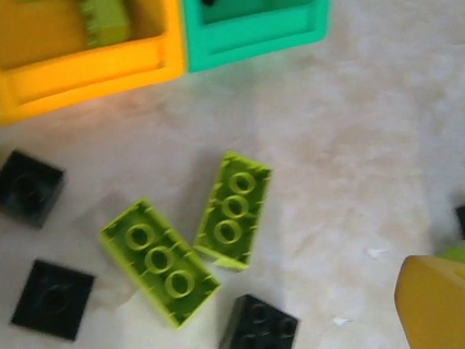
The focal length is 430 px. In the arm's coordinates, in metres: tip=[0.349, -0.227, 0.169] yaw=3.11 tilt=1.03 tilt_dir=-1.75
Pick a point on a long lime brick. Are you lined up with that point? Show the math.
Long lime brick: pixel (144, 245)
Spot straight below the gripper: (112, 338)
Error right in the image ≈ 0.011 m
Error up in the image ≈ 0.042 m
Image right, in the arm's axes = (cos(yaw), sin(yaw)) = (cos(3.11), sin(3.11)) = (-1.000, 0.032)
Image up, in the arm's axes = (-sin(yaw), cos(yaw)) = (-0.032, -1.000)
Move = error right × image right + error up × image up = 0.011 × (-1.000, 0.032) + 0.042 × (-0.032, -1.000) = (-0.012, -0.042) m
Goal = tip + move = (0.349, -0.227) + (-0.012, -0.042) = (0.337, -0.269) m
Distance to move = √((-0.012)² + (-0.042)²) = 0.044 m
Lined up (within 0.02 m)? 0.044 ≥ 0.02, so no
